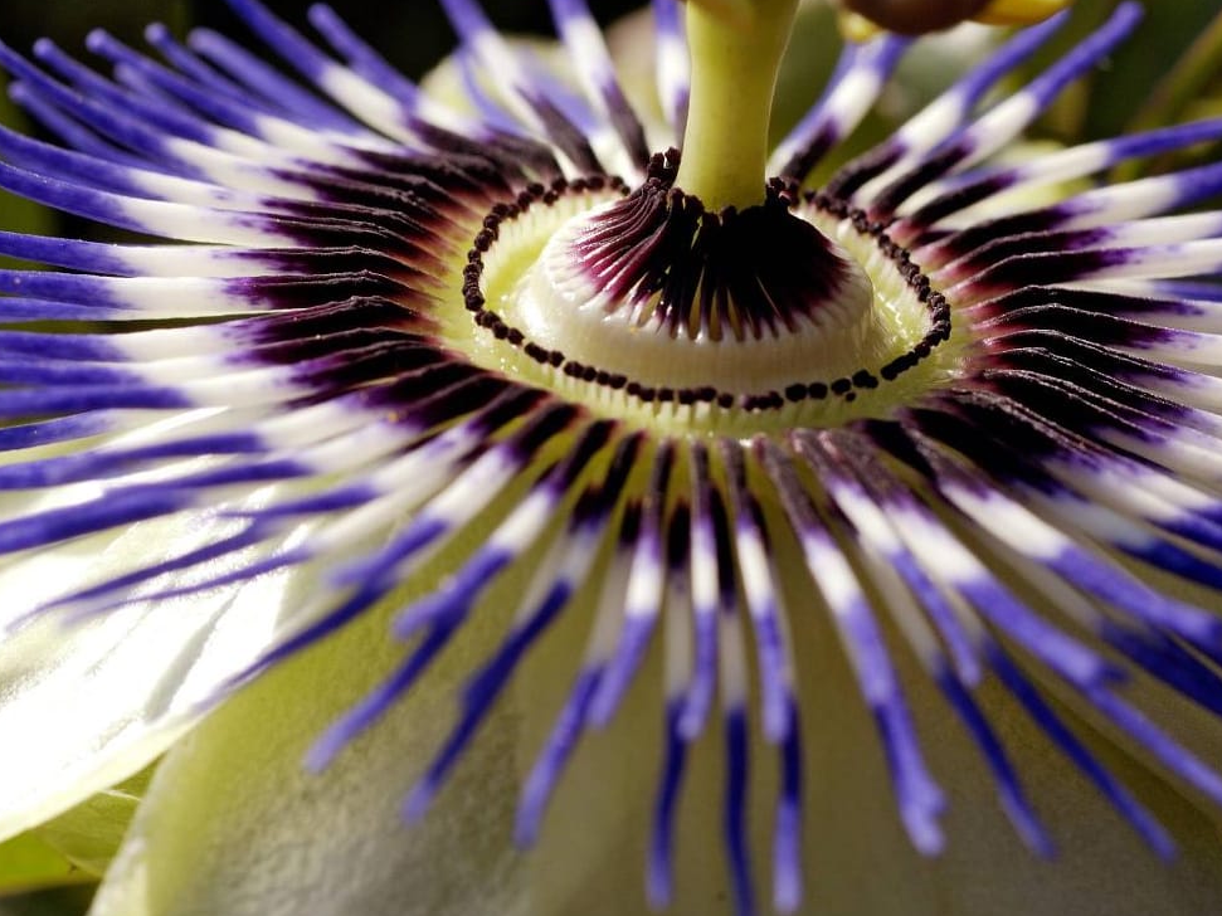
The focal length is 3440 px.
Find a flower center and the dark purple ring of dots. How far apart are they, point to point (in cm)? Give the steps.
Flower center: pixel (704, 306), depth ≈ 12.3 cm
Dark purple ring of dots: pixel (706, 222), depth ≈ 12.4 cm
Gap across the image ≈ 0.3 cm
Depth gap = 12.4 - 12.3 = 0.1 cm
Distance = sqrt(gap across the image^2 + depth gap^2) = sqrt(0.3^2 + 0.1^2) = 0.3 cm
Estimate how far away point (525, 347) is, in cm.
12.4
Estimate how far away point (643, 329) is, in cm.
12.3
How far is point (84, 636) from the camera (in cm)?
11.2
